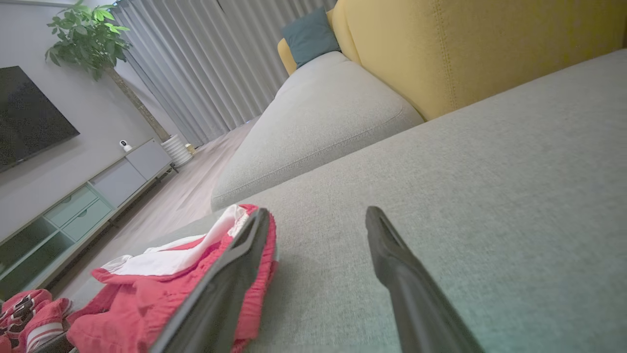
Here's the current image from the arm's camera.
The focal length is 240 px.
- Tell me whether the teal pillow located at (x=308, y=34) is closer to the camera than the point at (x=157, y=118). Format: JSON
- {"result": true}
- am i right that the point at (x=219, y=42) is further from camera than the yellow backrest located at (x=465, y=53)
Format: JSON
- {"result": true}
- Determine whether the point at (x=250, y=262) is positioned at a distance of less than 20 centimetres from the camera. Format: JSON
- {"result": true}
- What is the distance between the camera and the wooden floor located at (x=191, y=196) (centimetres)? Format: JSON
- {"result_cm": 191.3}
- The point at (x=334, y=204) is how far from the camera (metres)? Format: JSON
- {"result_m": 0.246}
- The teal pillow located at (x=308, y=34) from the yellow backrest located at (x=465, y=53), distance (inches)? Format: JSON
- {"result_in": 92.9}
